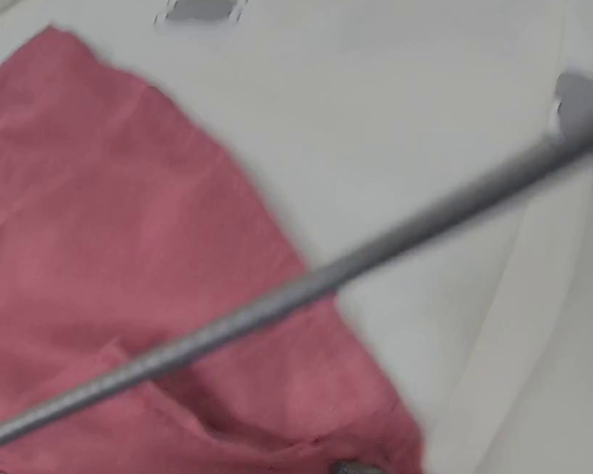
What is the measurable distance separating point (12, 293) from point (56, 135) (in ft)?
0.217

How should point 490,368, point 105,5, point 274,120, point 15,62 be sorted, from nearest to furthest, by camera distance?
point 490,368 → point 274,120 → point 15,62 → point 105,5

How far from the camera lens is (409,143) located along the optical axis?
0.113 metres

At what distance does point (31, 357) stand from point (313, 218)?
0.088 meters

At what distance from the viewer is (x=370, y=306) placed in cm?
8.7

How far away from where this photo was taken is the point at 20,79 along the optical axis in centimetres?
14.8

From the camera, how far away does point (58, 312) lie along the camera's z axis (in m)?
0.088

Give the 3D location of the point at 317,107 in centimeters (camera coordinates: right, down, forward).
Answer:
(0.8, -4.2, 12.4)

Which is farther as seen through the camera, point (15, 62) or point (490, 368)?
point (15, 62)

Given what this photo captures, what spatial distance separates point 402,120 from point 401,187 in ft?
0.087

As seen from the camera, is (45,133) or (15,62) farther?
(15,62)

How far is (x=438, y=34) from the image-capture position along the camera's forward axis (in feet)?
0.473

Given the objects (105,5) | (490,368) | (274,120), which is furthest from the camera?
(105,5)

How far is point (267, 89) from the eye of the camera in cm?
13.1

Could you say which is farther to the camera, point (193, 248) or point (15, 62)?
point (15, 62)

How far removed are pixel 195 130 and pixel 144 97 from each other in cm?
2.7

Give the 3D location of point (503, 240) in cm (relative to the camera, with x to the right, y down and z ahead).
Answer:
(5.2, 0.0, 9.4)

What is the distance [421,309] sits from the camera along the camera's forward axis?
0.086 metres

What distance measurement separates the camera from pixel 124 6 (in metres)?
0.192

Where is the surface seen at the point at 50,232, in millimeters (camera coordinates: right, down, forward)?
(-76, -3, 100)

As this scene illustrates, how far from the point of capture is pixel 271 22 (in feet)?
0.518

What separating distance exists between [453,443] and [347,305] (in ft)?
0.123

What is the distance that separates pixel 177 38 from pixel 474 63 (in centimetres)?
12.3
